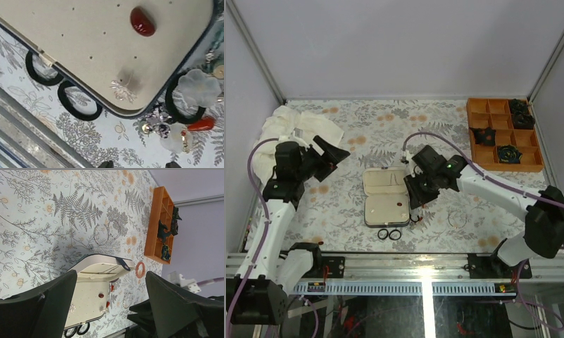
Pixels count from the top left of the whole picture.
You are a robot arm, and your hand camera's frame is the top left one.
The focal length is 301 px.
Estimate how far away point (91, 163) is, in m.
0.300
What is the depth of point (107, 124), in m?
0.270
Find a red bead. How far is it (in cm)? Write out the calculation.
Pixel: (141, 21)
Edge pixels: (131, 11), (154, 34)
Apparent size = sqrt((154 - 131)**2 + (34 - 11)**2) = 33 px
True size ~ 1.9 cm
Depth = focal length * true size / apparent size = 301 * 1.9 / 33 = 17.3 cm
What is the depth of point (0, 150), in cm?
33.7
